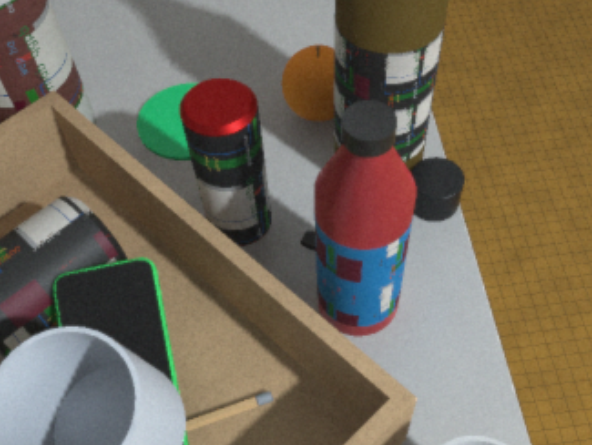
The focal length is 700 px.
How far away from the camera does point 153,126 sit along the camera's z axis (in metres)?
0.66

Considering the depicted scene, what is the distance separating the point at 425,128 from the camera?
1.853 feet

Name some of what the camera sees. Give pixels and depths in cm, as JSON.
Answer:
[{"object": "cylinder", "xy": [438, 188], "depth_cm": 56.6}, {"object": "mug", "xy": [77, 420], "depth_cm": 44.2}, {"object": "bottle", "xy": [363, 223], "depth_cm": 41.6}]

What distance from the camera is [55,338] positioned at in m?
0.39

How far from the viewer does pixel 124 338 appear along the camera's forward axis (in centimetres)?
46.6

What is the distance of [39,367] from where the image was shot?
16.08 inches

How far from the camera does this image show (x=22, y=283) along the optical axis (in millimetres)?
476

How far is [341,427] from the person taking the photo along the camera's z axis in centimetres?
47.9
